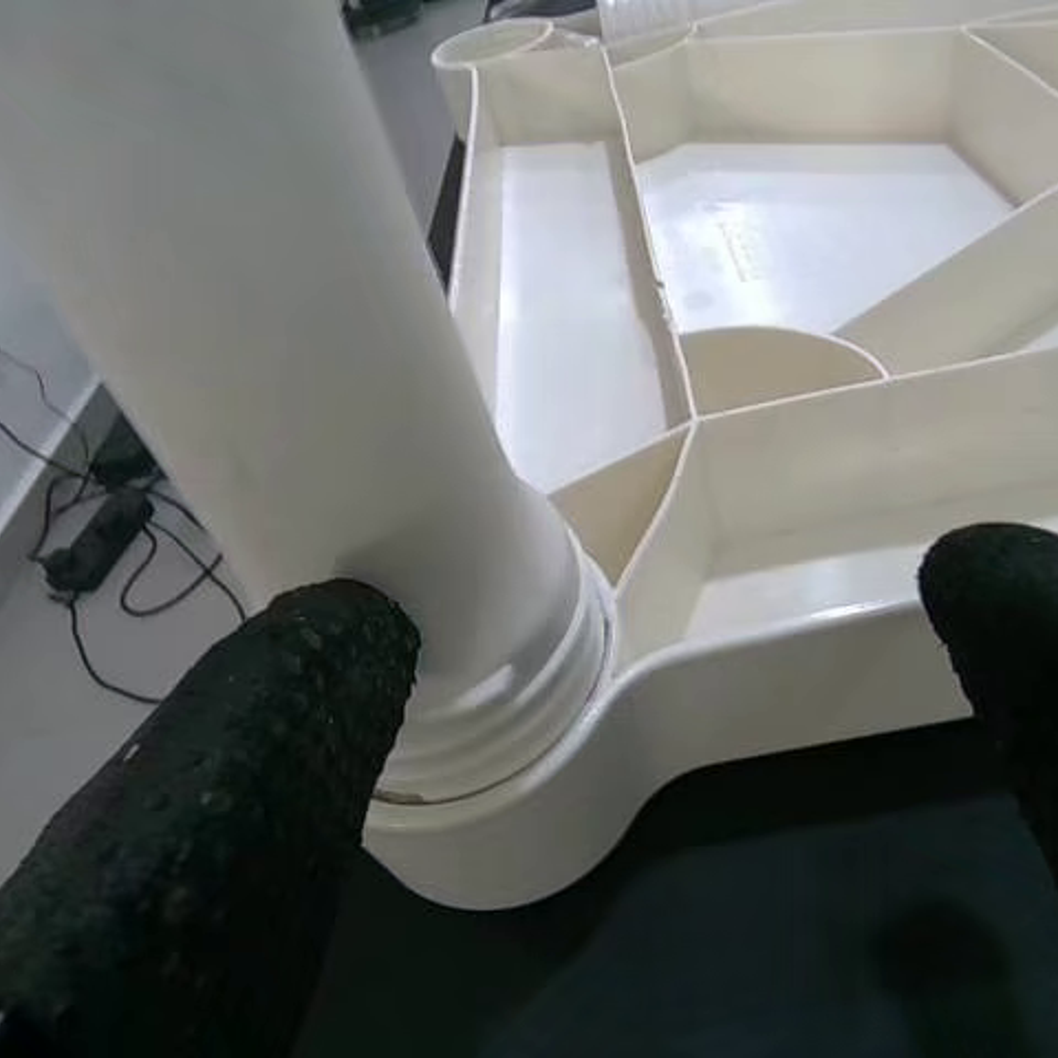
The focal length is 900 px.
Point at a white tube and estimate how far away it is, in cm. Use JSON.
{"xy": [184, 155], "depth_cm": 7.2}
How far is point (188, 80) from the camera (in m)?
0.07
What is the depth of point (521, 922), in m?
0.13
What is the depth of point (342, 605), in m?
0.09
